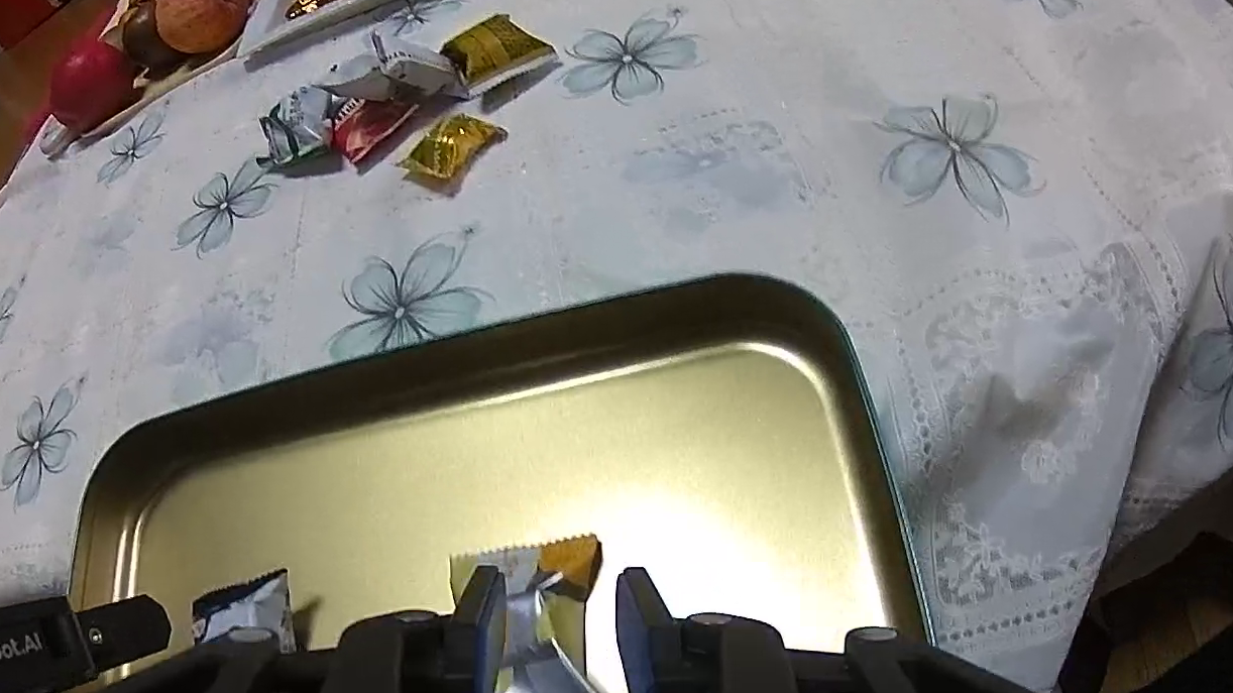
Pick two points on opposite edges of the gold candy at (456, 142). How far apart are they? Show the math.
Real size: about 4.4 cm
Endpoints: (418, 180), (481, 119)
Size in the image = sqrt((481 - 418)^2 + (180 - 119)^2) = 88 px
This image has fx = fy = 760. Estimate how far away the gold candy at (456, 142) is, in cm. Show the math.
Distance = focal length * real size / size in the image = 760 * 4.4 / 88 = 38.0 cm
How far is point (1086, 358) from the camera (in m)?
0.220
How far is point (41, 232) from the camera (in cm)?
50.0
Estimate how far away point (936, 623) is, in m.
0.226
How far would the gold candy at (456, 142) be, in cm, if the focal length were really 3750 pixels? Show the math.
Distance = focal length * real size / size in the image = 3750 * 4.4 / 88 = 187.5 cm
